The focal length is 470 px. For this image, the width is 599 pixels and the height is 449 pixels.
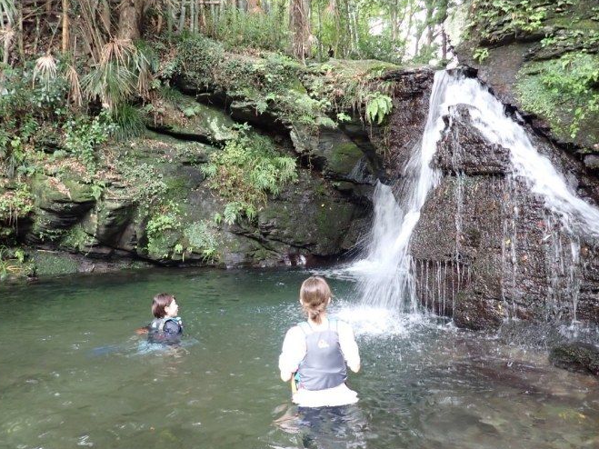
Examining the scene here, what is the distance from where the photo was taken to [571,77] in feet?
22.6

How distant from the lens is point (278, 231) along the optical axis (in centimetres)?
1150

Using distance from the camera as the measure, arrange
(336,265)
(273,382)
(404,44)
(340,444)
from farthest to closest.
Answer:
(404,44) > (336,265) > (273,382) > (340,444)

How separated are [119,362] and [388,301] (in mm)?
4491

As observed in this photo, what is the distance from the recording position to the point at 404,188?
30.9 feet

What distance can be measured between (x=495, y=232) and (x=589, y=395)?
105 inches

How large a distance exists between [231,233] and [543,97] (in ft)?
23.0

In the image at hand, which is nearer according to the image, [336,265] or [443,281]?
[443,281]

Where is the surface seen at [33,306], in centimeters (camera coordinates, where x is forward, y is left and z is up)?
(767, 444, -137)

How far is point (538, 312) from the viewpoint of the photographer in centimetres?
637

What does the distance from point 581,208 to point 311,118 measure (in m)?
5.73

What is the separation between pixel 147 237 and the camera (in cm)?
1069

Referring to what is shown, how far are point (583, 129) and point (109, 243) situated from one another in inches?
361

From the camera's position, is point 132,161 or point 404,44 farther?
point 404,44

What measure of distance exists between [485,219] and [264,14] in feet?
31.7

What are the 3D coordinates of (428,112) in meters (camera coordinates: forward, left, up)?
(8.98, -2.41, 2.10)

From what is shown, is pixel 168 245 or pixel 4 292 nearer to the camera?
pixel 4 292

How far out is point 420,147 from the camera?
8966 mm

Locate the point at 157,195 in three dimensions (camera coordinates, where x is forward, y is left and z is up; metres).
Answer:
(10.78, 3.28, 0.66)

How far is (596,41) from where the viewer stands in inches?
272

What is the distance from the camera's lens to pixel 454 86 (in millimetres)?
8289

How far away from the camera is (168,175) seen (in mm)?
11043

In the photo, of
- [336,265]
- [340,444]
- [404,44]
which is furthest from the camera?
[404,44]
